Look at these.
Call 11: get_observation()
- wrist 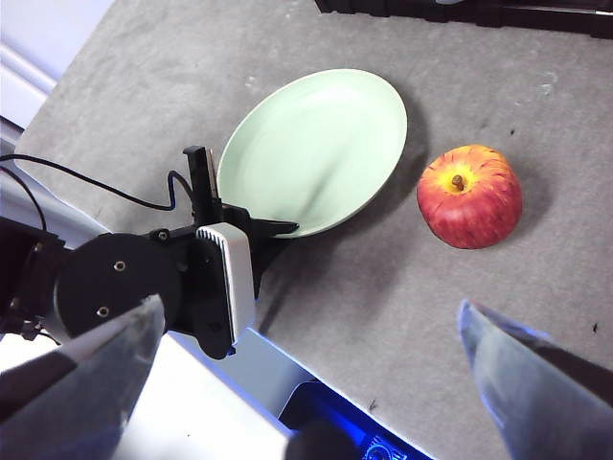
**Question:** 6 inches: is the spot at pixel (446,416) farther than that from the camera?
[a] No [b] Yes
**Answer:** [b]

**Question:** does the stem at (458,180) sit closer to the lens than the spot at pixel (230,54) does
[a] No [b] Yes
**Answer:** [b]

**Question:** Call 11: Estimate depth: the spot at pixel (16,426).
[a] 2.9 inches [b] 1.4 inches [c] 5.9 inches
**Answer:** [a]

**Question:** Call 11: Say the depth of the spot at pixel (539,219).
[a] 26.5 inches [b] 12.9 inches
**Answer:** [b]

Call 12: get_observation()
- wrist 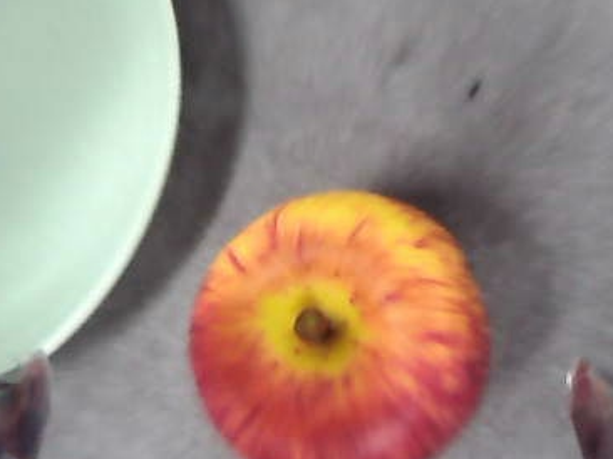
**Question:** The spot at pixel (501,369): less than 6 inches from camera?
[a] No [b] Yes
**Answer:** [a]

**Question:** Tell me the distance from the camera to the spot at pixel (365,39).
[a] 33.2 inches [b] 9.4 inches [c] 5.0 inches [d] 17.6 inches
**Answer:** [b]

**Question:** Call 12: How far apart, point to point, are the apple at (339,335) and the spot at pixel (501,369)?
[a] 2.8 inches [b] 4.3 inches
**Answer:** [a]

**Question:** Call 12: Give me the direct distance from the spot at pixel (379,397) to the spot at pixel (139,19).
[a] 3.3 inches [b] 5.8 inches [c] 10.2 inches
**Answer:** [b]

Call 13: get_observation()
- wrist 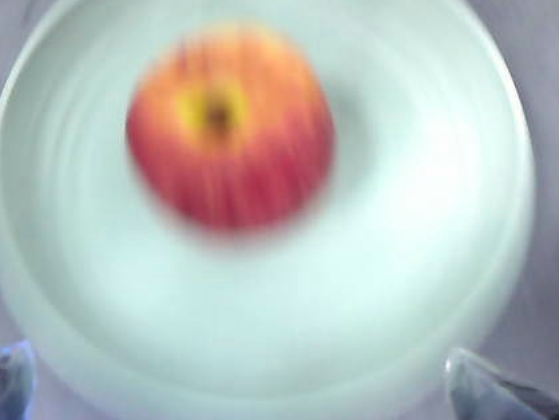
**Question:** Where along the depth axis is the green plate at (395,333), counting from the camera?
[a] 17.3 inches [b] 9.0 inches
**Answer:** [b]

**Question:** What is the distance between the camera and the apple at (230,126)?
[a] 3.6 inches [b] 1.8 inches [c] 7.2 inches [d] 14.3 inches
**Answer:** [c]

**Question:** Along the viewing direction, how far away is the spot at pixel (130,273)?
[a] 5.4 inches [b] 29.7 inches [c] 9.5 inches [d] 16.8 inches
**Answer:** [c]

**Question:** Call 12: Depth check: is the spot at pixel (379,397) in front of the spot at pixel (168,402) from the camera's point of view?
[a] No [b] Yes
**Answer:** [b]

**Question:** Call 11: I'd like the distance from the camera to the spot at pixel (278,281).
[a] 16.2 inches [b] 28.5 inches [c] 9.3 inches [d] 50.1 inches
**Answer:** [a]

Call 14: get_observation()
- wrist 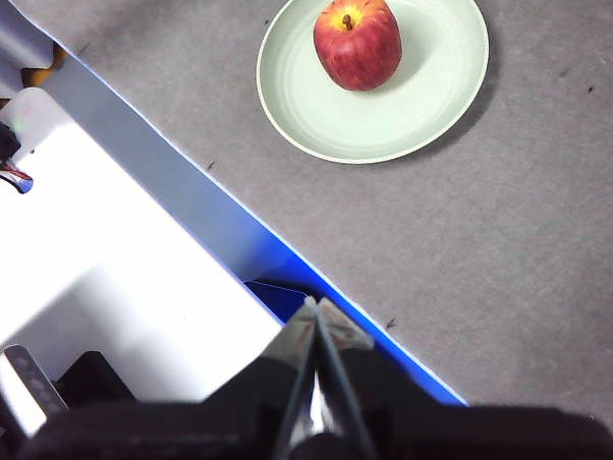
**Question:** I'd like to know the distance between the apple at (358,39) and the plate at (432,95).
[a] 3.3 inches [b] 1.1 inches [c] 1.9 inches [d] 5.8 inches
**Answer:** [a]

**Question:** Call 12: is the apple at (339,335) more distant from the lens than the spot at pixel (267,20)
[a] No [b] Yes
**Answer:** [a]

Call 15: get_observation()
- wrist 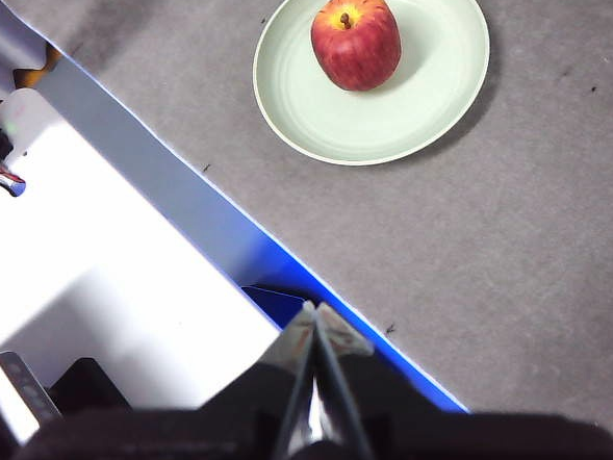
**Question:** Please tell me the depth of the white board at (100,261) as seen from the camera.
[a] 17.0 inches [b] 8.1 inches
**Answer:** [a]

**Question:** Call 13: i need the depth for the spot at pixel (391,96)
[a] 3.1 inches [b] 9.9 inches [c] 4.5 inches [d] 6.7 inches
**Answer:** [b]

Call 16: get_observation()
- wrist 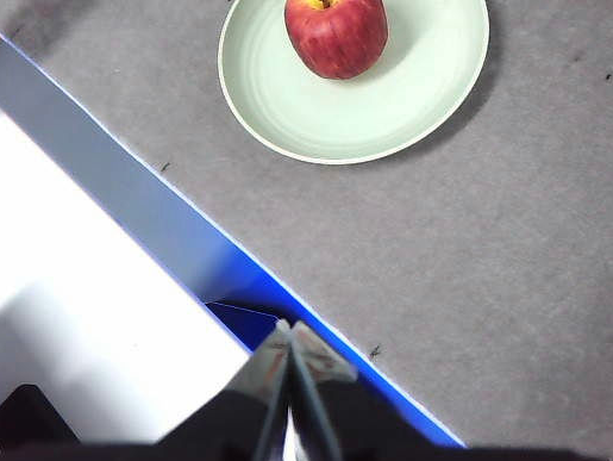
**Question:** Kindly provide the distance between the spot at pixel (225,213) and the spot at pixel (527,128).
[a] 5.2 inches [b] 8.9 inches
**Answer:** [b]

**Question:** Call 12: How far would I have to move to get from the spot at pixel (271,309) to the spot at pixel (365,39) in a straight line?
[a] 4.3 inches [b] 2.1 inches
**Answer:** [a]

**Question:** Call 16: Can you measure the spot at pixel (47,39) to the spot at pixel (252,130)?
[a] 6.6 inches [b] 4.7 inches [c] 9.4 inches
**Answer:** [c]

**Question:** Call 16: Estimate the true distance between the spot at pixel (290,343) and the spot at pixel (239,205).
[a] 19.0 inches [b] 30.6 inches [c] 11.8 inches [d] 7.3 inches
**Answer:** [c]

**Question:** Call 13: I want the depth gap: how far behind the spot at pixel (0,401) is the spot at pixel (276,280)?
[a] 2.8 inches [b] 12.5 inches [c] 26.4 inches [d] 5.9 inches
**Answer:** [d]

